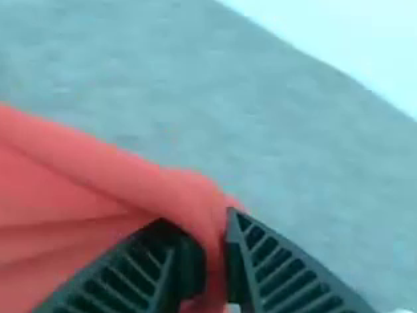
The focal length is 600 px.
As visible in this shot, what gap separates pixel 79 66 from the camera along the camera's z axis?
1.552ft

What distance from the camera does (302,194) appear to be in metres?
0.542

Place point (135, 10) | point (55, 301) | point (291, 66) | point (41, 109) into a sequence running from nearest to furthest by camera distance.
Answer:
point (55, 301) < point (41, 109) < point (135, 10) < point (291, 66)

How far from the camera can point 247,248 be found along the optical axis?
0.121 meters

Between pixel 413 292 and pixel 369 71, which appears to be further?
pixel 369 71

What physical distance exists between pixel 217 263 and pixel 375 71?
0.556m

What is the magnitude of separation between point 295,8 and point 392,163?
196 millimetres

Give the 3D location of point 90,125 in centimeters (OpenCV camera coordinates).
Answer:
(-8.8, -2.4, 45.7)

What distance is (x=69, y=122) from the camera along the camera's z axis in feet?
1.470

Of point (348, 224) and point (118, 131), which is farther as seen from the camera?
point (348, 224)

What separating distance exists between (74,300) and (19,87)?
0.364m

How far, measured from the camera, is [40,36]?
0.467 meters

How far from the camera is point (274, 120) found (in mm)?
564

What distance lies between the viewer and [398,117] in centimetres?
67.5

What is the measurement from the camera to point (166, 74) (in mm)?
517

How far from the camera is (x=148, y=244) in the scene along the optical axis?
0.122 metres

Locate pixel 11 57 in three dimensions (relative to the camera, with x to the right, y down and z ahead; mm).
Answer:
(-143, -72, 446)

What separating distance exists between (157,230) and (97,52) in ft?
1.257

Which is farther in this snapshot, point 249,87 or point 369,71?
point 369,71

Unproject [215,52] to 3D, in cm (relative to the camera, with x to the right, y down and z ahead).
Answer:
(0.7, -9.8, 56.1)

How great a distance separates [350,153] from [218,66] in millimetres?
164

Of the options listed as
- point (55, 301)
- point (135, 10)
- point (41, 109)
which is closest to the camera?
point (55, 301)

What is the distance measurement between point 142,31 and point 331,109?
8.50 inches
